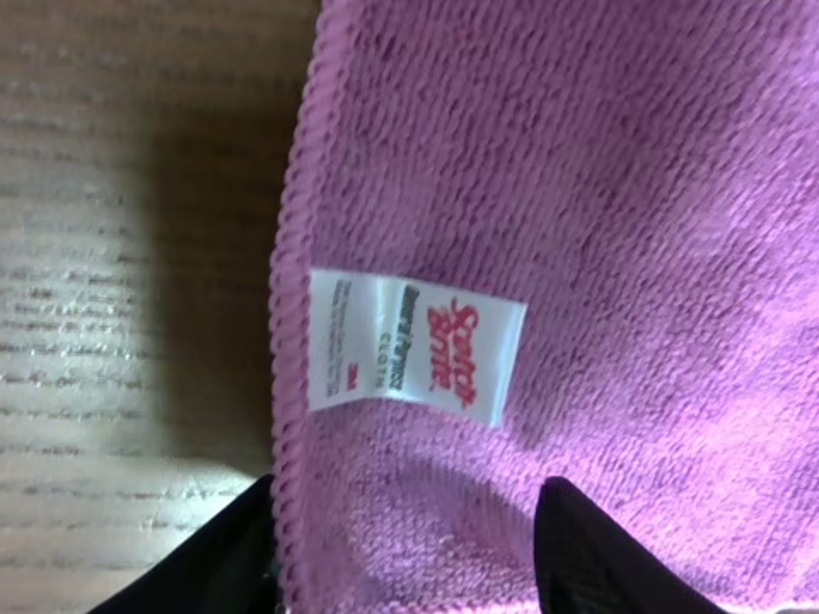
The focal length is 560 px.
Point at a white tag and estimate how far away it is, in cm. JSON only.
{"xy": [412, 340], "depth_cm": 9.2}
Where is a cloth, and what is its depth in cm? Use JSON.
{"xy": [647, 164], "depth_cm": 8.9}
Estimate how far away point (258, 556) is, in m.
0.076
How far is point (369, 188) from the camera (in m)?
0.082
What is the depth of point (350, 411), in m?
0.091
